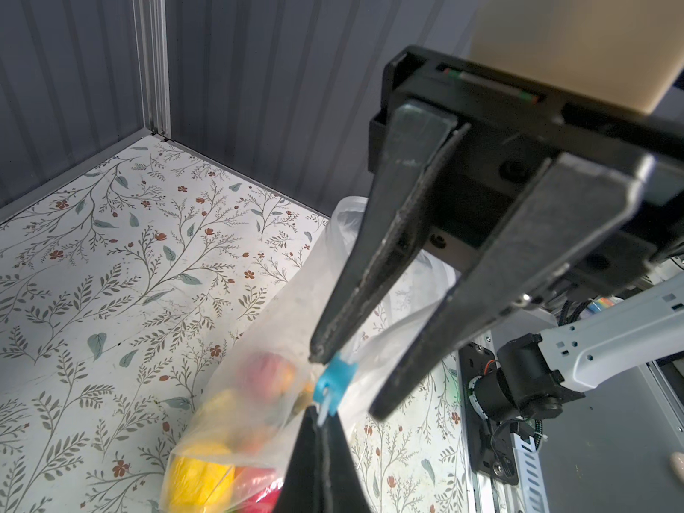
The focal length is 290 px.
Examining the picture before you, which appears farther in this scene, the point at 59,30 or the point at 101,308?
the point at 59,30

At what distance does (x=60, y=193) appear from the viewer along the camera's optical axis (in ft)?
1.35

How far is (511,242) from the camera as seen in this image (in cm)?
7.8

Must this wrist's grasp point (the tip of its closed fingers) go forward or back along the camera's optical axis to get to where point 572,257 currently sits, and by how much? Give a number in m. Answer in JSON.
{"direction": "back", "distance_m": 0.018}

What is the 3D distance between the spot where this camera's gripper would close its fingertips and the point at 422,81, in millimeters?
113

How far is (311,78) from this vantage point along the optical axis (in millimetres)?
519

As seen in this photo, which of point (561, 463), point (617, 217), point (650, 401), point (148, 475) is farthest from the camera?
point (650, 401)

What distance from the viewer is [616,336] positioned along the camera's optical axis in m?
0.34

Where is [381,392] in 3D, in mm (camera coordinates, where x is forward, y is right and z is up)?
(79, 10, -34)

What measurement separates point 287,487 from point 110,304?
40.7cm

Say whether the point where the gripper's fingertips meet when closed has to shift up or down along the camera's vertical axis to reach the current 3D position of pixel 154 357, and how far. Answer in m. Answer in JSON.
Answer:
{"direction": "down", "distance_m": 0.065}

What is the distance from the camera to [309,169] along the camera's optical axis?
2.074 ft

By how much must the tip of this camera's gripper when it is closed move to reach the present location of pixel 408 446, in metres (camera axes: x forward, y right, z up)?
(0.303, 0.096, -0.188)

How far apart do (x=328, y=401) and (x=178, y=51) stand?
679 millimetres

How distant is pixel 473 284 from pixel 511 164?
41 millimetres

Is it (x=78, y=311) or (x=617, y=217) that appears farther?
(x=78, y=311)

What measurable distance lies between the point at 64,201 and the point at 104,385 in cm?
28.6

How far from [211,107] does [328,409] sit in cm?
66.3

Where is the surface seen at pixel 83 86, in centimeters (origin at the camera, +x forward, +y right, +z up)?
(43.6, -42.3, 26.0)

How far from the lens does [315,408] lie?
88 mm

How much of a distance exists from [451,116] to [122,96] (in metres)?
0.67

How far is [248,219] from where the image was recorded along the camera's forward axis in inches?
20.90

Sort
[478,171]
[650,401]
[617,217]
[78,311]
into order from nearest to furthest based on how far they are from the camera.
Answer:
[617,217] → [478,171] → [78,311] → [650,401]

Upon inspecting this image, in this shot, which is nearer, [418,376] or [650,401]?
[418,376]

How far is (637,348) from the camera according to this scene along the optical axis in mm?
332

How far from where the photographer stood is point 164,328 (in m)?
0.36

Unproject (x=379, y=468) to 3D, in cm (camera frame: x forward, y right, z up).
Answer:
(36.5, 4.6, -24.8)
